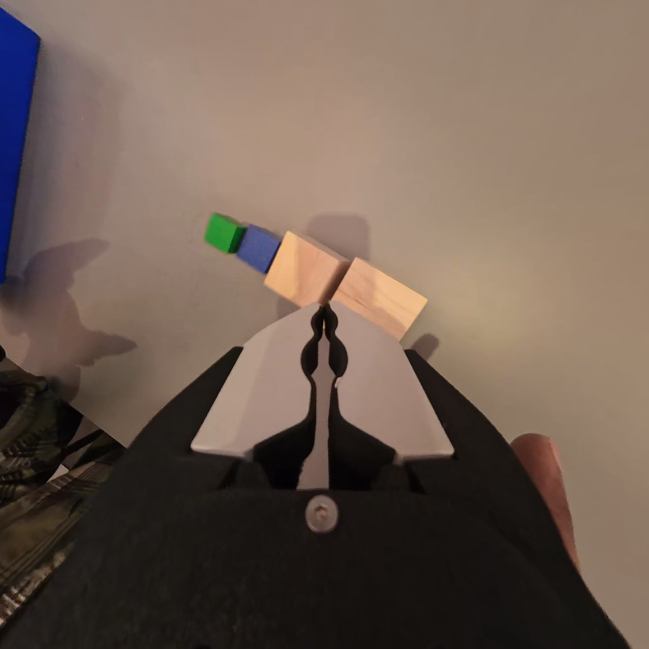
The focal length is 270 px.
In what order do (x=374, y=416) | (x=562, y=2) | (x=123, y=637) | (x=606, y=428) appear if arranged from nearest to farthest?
(x=123, y=637), (x=374, y=416), (x=562, y=2), (x=606, y=428)

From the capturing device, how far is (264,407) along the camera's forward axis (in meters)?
0.074

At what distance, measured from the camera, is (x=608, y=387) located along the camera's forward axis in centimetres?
18.8

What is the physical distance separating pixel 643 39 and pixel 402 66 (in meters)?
0.130

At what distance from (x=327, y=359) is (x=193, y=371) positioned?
144 millimetres

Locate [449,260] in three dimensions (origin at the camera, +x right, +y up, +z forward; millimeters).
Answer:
(91, 47, 200)

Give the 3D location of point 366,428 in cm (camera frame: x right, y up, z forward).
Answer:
(1.0, -2.6, 6.8)

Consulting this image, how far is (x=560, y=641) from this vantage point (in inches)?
1.45

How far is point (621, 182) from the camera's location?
0.167 metres

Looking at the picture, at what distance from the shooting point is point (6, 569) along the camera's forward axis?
274 millimetres

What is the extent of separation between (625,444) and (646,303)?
3.89 inches

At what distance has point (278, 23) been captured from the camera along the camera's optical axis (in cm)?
20.2

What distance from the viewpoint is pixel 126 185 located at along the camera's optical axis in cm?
26.1

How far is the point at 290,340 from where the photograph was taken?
9.9 centimetres

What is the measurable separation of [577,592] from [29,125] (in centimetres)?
48.3

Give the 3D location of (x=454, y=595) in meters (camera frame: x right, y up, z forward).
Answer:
(0.019, -0.040, 0.040)

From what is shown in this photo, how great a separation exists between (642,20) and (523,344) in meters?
0.192

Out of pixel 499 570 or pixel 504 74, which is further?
pixel 504 74

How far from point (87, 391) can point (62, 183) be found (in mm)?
230

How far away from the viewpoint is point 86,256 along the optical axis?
0.952 feet

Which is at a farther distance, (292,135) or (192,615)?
(292,135)

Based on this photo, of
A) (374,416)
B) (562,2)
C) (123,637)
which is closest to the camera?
(123,637)

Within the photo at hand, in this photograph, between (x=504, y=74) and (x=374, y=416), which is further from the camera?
(x=504, y=74)
